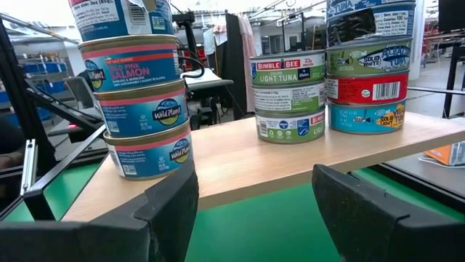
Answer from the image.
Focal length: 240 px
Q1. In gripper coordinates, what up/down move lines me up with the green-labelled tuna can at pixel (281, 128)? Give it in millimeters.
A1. Move the gripper 34 mm down.

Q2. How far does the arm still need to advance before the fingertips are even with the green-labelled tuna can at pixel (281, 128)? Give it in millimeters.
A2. 149 mm or so.

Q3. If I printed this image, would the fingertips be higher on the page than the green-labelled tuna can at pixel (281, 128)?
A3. No.

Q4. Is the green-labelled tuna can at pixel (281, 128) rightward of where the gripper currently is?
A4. Yes.

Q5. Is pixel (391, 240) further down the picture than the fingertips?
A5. Yes.

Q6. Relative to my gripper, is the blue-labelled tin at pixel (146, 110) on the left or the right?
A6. Left, I think.

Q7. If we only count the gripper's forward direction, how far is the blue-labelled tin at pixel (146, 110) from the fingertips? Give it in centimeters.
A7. 10.1 cm from the fingertips.

